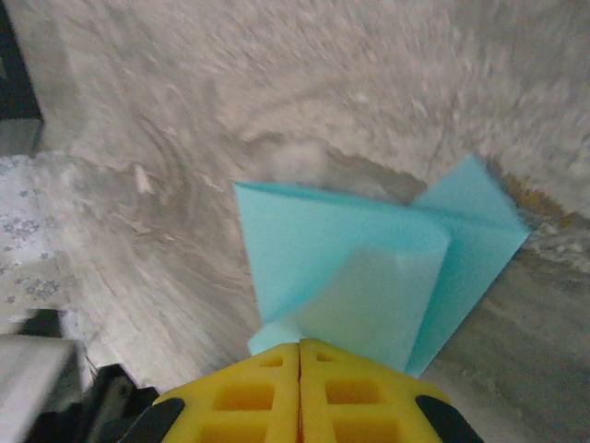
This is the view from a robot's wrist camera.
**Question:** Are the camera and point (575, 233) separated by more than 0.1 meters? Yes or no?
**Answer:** no

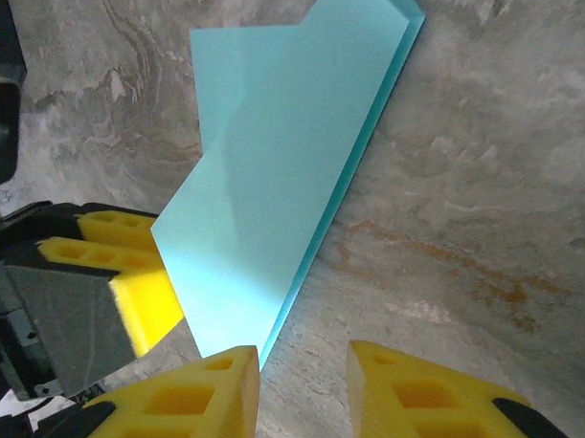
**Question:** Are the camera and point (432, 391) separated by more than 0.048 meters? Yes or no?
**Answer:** yes

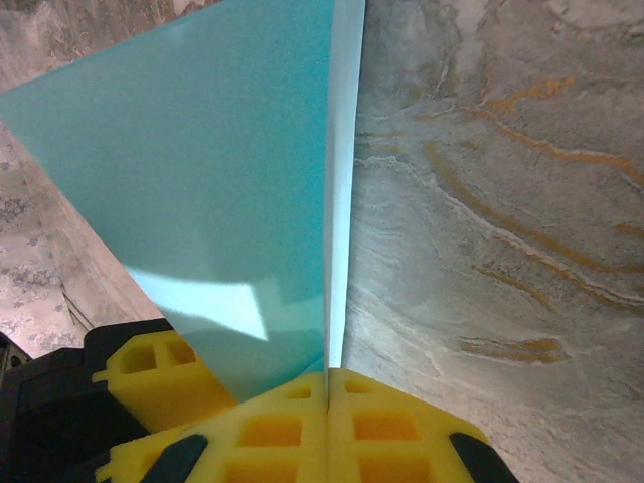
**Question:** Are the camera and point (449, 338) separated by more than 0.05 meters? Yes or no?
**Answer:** yes

